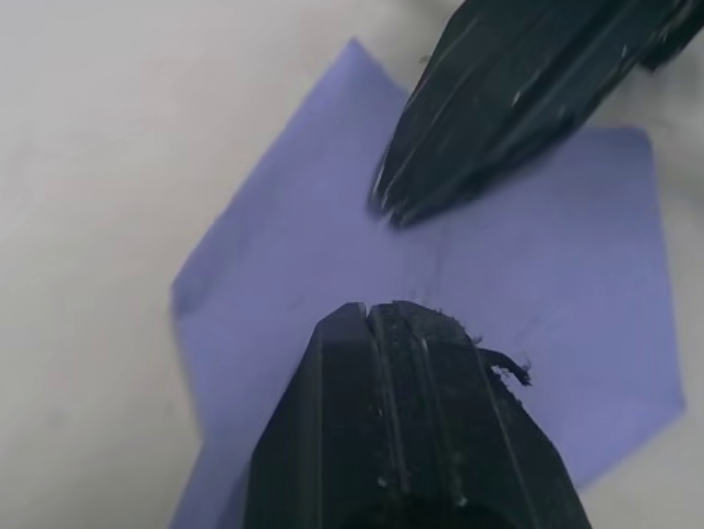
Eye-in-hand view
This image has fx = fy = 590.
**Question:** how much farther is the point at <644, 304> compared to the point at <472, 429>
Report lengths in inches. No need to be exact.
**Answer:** Just about 2 inches.

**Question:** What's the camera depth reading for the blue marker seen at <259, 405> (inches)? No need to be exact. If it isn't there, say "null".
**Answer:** null

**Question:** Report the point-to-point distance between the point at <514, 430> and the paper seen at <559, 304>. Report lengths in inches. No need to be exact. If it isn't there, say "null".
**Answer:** 2 inches or so.

